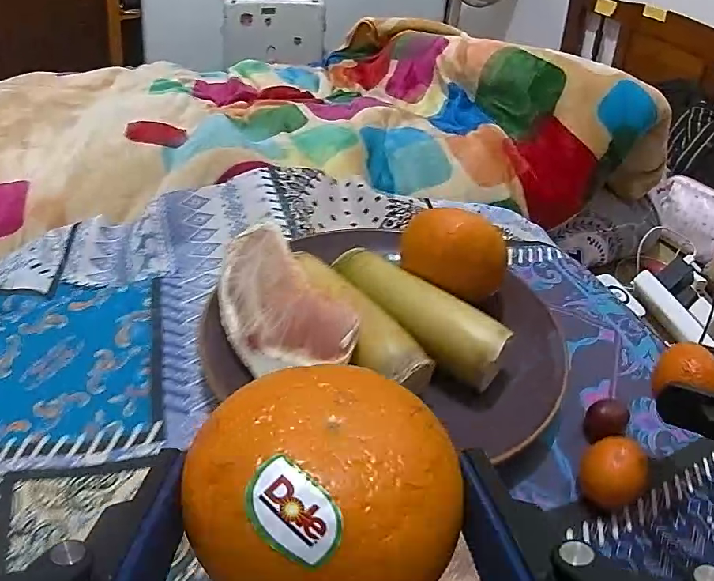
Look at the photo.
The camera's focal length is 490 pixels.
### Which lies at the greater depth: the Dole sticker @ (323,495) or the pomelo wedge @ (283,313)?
pomelo wedge

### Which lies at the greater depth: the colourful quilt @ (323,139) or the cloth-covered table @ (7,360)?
colourful quilt

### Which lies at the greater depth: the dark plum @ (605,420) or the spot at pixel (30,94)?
spot at pixel (30,94)

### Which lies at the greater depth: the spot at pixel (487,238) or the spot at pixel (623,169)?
spot at pixel (623,169)

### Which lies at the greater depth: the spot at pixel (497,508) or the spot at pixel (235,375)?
spot at pixel (235,375)

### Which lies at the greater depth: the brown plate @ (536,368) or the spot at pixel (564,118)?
spot at pixel (564,118)

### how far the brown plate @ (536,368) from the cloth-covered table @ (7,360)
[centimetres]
30

